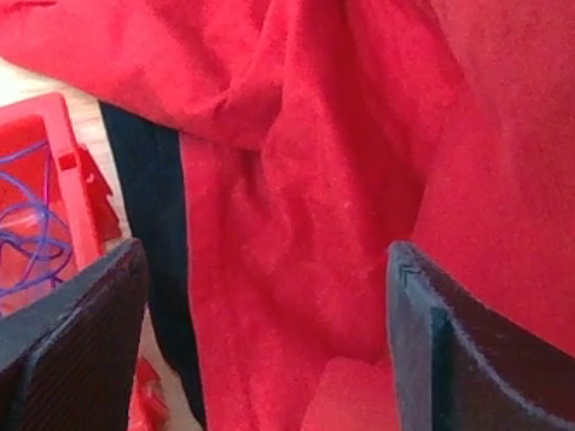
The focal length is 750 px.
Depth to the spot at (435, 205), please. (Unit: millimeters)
Roughly 305 mm

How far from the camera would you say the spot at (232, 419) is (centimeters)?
Roughly 30.3 cm

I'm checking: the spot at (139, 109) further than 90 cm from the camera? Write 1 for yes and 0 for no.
0

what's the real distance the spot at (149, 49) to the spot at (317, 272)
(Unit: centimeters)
Roughly 13.4 cm

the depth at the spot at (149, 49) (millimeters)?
Roughly 357 mm

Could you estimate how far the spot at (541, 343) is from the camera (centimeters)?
Roughly 9.5 cm

